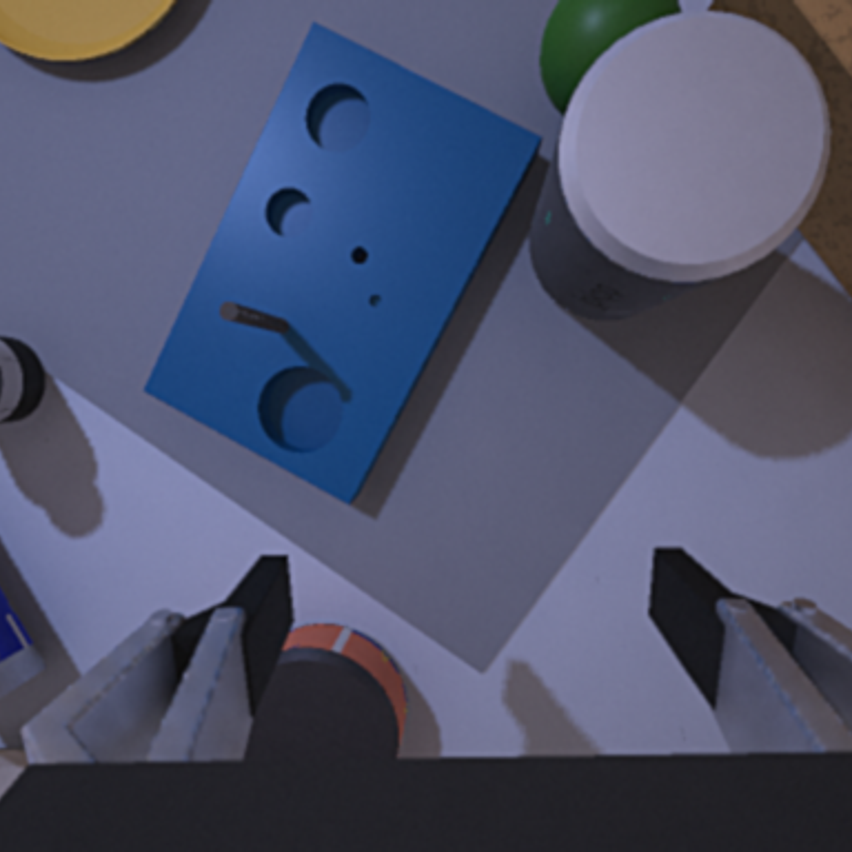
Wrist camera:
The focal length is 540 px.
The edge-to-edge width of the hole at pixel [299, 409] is 4 cm.
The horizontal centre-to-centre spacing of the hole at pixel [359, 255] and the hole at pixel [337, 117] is 6 cm.
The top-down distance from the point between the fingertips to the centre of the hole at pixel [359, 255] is 13 cm.
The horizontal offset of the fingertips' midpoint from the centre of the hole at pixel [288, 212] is 16 cm.
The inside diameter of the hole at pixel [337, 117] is 3 cm.
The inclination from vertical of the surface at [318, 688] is 90°.
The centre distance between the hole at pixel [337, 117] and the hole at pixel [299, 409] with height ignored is 14 cm.
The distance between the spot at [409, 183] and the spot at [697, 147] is 13 cm.
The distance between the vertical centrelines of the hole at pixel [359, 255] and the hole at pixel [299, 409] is 8 cm.
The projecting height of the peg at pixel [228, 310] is 6 cm.
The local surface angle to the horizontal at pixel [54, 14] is 0°.
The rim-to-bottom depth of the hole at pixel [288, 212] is 1 cm.
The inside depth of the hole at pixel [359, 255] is 1 cm.
